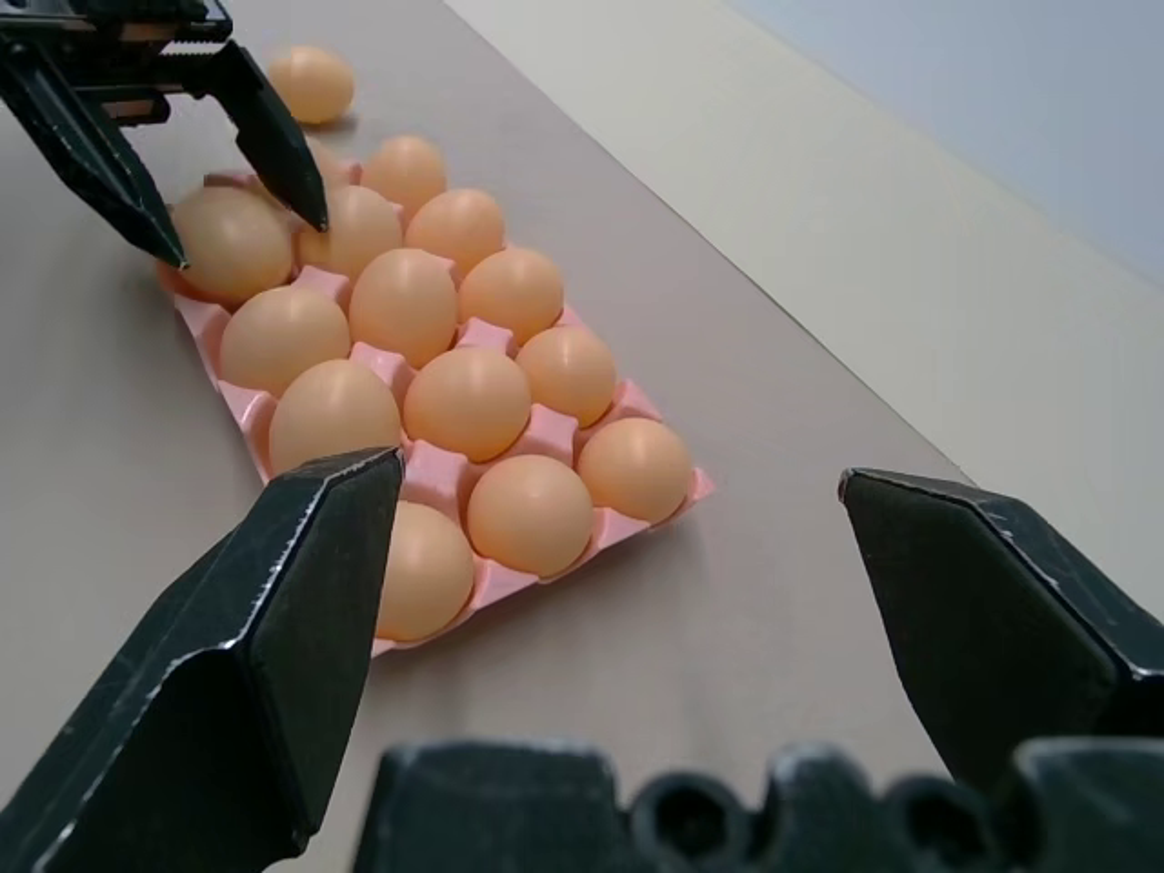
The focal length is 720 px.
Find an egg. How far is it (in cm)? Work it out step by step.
Location: (531, 510)
Endpoints: (471, 493), (590, 533)
Size in pixels = √((590 - 471)² + (533 - 493)²) = 126 px
True size ≈ 3.8 cm
Distance from the camera = focal length × true size / size in pixels = 720 × 3.8 / 126 = 21.7 cm
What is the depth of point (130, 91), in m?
0.252
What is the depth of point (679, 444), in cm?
24.5
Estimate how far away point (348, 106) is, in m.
0.411
